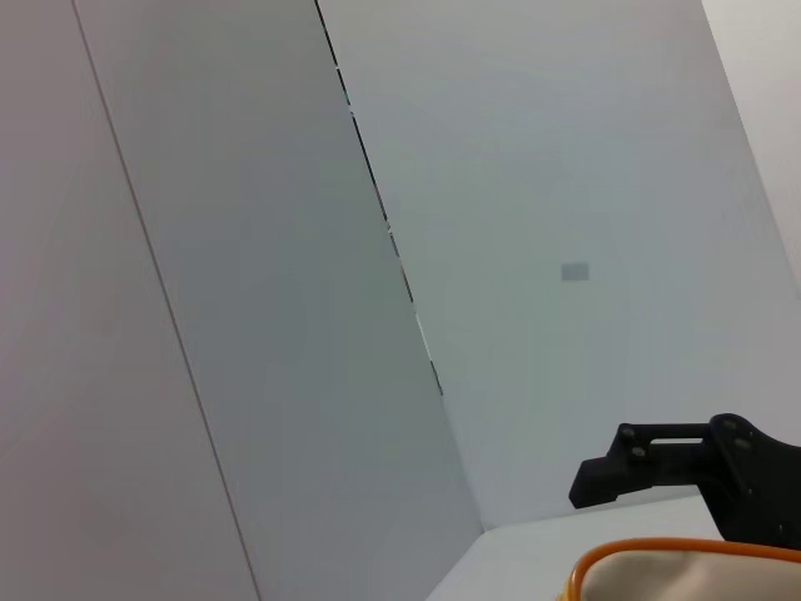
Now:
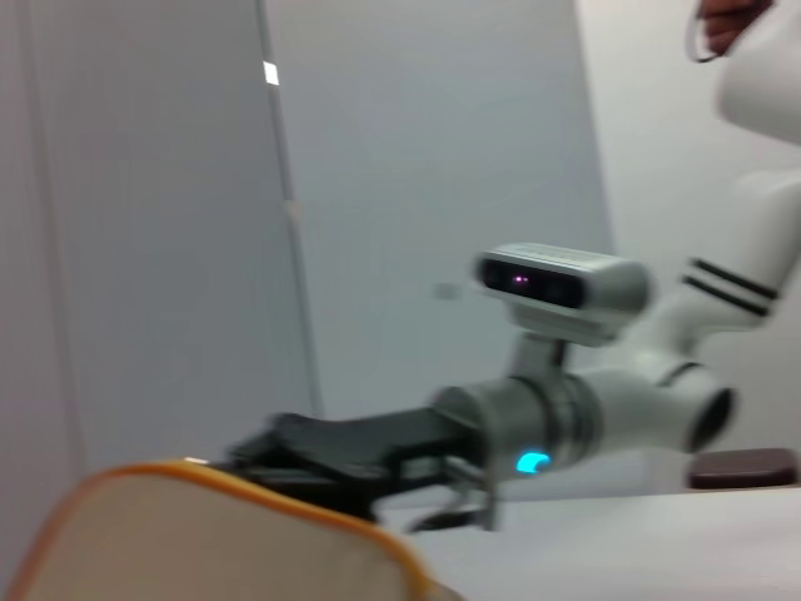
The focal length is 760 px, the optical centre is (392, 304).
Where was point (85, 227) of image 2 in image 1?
[196, 265]
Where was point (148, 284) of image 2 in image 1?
[266, 316]
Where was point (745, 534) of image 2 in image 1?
out of view
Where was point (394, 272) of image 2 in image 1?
[511, 259]
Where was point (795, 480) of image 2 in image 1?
out of view
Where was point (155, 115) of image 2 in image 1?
[241, 129]
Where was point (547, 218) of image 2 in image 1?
[685, 173]
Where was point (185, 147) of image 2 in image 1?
[275, 158]
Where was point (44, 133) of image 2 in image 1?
[138, 168]
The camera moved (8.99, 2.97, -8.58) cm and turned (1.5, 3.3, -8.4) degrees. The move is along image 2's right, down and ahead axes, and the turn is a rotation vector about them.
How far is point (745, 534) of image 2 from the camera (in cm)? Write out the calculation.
In image 1: out of view, so can't triangulate
Depth by eye: about 67.3 cm
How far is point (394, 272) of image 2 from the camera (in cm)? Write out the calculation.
In image 1: (511, 259)
Lens distortion: small
Corrected for the turn = (511, 259) rotated by (-1.5, -3.3, 8.4) degrees = (470, 294)
Disparity in x = 470 - 394 = 76 px
Pixels from centre = 470 - 392 = 78 px
Depth = (focal length * move right - pixels from centre * move ahead) / disparity = (760 * 8.99 - 78 * (-8.58)) / 76 = (6832.4 - (-669.24)) / 76 = 7501.64 / 76 = 98.7 cm
